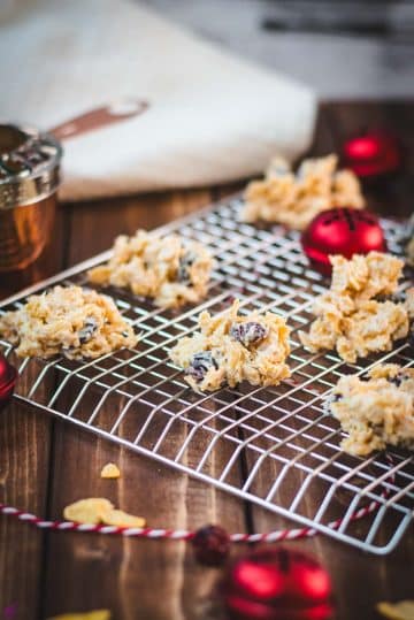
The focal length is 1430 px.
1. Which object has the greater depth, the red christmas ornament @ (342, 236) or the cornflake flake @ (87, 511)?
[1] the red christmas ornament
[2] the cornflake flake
1
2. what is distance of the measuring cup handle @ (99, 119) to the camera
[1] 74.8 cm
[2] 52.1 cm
1
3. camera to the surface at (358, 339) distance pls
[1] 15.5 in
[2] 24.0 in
2
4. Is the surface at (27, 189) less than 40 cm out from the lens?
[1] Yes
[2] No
2
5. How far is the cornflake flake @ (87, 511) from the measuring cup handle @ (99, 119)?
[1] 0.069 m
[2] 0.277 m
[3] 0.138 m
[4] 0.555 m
2
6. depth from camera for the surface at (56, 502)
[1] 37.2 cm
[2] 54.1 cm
2
